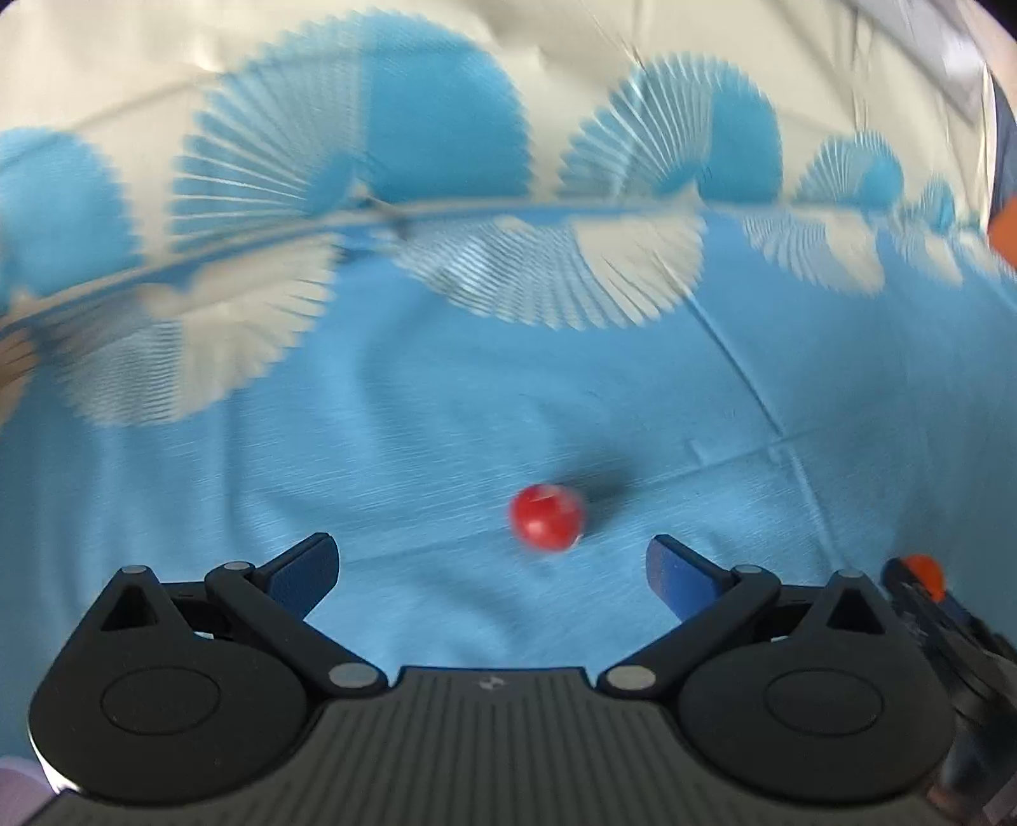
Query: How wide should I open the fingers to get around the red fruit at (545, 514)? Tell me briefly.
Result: The red fruit at (545, 514): about 3.3 centimeters.
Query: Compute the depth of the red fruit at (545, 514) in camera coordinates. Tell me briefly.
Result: Maybe 19.8 centimeters.
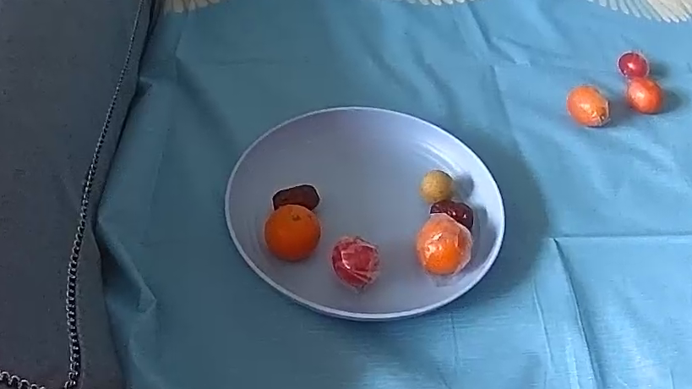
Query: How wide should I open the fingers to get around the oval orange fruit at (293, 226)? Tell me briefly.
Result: The oval orange fruit at (293, 226): about 3.8 centimeters.
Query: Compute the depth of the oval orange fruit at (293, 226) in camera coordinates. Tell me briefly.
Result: Maybe 42.3 centimeters.
